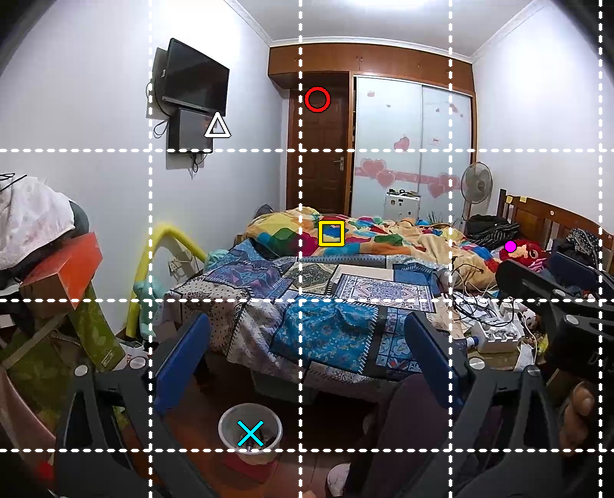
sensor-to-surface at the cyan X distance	0.59 m
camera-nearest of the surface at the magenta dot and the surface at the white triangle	the surface at the magenta dot
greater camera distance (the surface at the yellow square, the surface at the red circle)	the surface at the red circle
